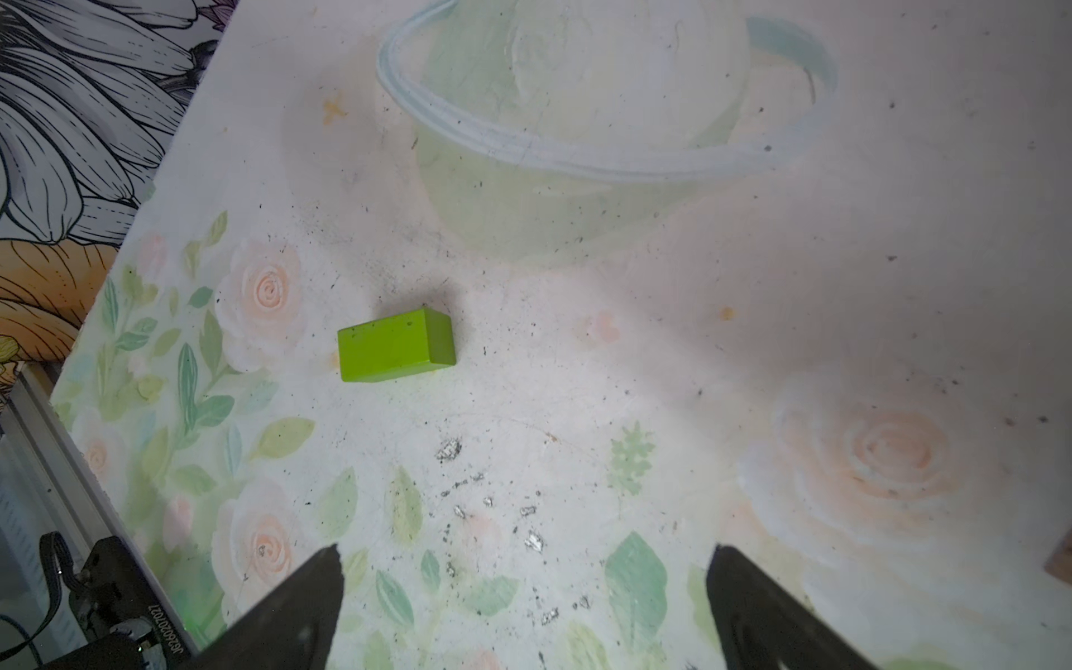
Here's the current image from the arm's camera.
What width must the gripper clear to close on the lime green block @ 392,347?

It's about 32 mm across.

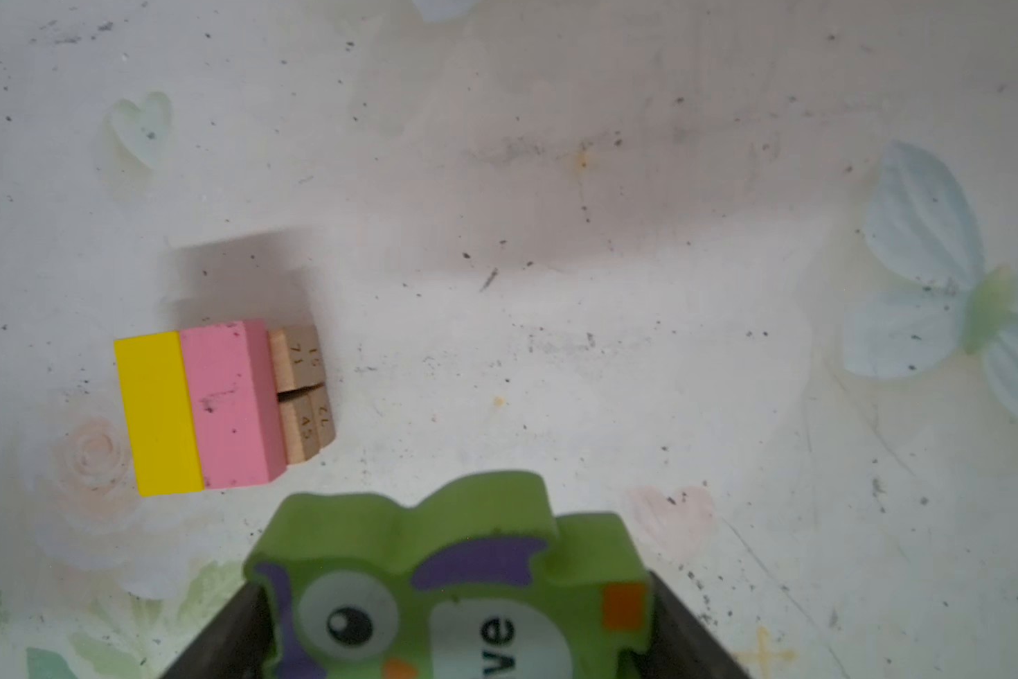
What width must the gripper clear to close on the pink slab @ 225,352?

It's about 32 mm across.

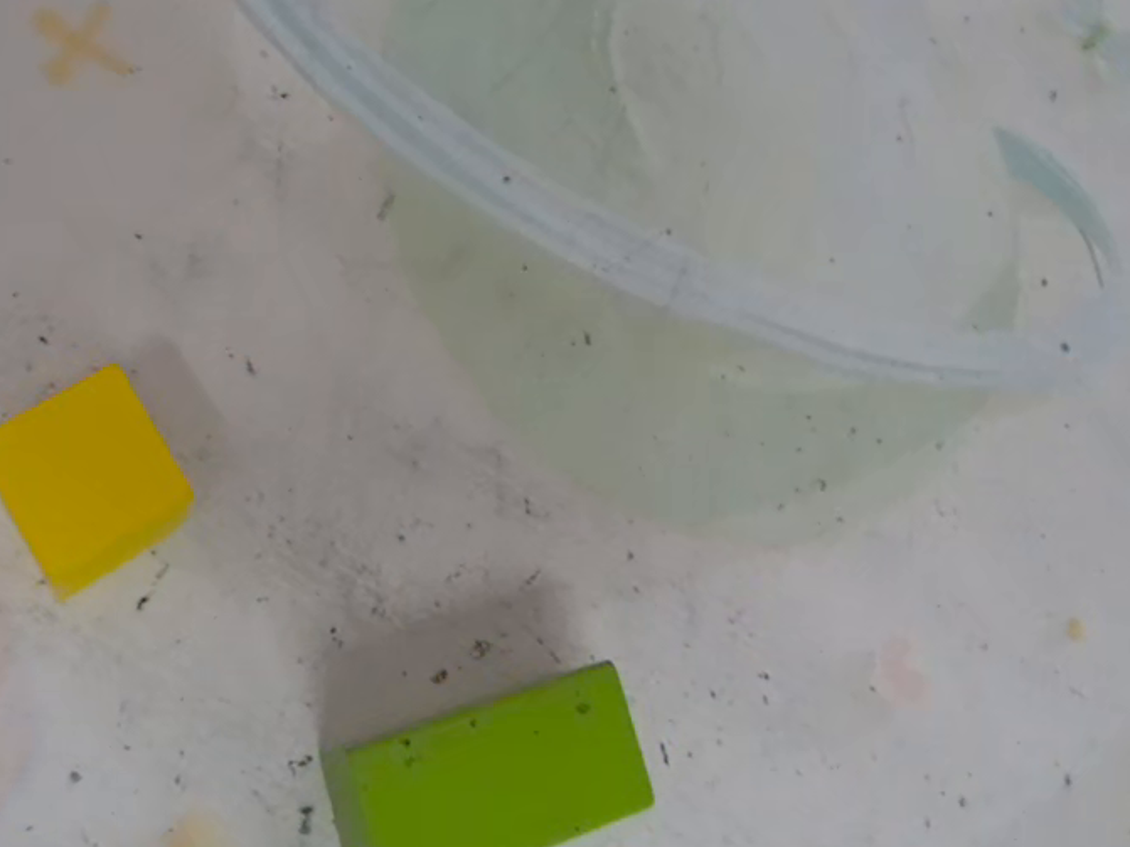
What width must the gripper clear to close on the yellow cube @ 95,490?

It's about 31 mm across.

